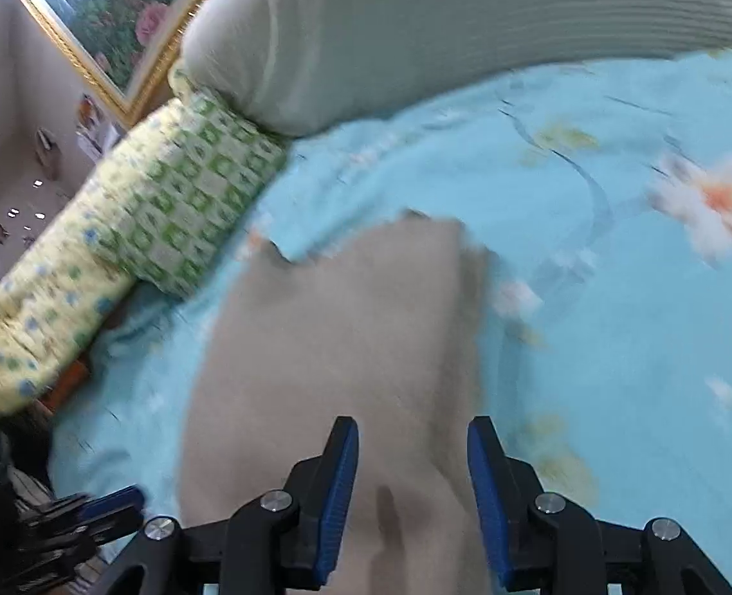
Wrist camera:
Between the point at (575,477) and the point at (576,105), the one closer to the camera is the point at (575,477).
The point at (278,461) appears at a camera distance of 0.196 m.
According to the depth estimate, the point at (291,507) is 0.074 m from the camera.
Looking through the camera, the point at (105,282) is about 0.543 m away.
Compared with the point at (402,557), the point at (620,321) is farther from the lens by 0.046 m.
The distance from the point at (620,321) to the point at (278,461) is 0.201 m.
